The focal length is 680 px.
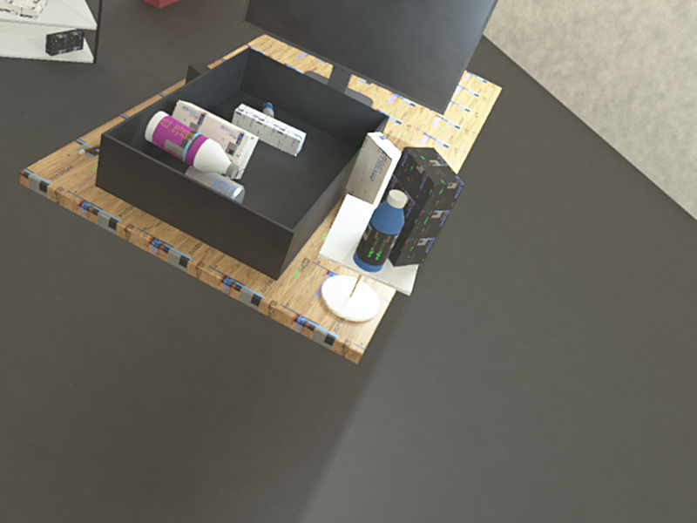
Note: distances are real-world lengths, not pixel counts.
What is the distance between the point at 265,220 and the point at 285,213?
8.97 inches

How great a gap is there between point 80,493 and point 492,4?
5.175 ft

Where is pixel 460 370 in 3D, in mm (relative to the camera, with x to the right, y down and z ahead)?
(405, 393, 2455)

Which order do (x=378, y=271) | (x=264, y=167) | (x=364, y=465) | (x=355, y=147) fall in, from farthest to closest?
(x=364, y=465) → (x=355, y=147) → (x=264, y=167) → (x=378, y=271)

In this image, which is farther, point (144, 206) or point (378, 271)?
point (144, 206)

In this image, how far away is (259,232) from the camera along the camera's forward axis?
1.231 m

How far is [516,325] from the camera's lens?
2.760 metres

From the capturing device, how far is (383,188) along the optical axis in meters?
1.444

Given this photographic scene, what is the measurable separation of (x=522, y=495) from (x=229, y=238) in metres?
1.389

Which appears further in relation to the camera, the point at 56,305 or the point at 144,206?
the point at 56,305

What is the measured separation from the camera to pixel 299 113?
175.4 centimetres

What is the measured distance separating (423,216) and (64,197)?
67.5 centimetres

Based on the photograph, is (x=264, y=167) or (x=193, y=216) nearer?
(x=193, y=216)

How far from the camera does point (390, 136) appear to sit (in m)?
1.867

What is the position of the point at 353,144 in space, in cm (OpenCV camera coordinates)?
(1.2, -30.2, 174.7)

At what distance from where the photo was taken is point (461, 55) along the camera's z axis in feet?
5.771

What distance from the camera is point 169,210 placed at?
127.7 centimetres

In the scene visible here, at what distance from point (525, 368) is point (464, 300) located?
0.371 metres

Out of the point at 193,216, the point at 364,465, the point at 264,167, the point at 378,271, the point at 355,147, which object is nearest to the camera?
the point at 378,271

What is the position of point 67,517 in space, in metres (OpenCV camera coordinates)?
(-0.672, 0.612, 1.623)

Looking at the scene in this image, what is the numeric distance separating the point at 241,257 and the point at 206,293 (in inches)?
42.85

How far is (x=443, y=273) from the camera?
112.72 inches

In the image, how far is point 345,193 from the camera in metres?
1.532
